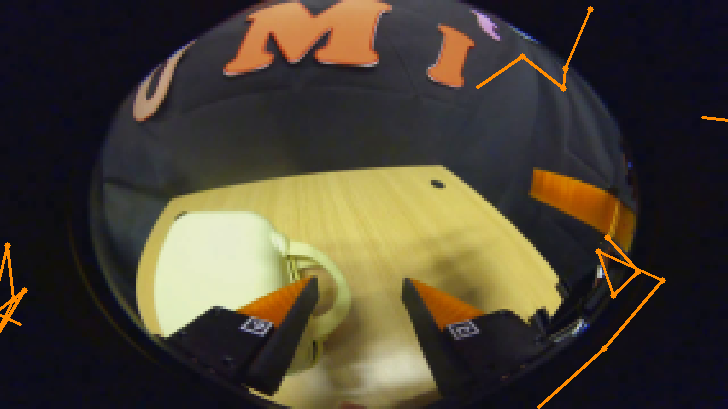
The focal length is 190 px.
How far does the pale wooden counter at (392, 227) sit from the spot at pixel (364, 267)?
Straight line: 11.0 cm.
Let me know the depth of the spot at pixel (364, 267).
Roughly 26.5 cm.
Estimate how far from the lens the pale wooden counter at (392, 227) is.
Looks like 33.8 cm.
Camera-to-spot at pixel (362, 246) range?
The depth is 29.7 cm.
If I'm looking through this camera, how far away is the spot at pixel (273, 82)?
It's about 24.9 cm away.
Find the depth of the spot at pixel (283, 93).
About 27.8 cm from the camera.
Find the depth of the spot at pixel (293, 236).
Looks like 30.5 cm.
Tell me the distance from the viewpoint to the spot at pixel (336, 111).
Looks like 36.6 cm.
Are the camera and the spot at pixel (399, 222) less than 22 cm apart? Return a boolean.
false
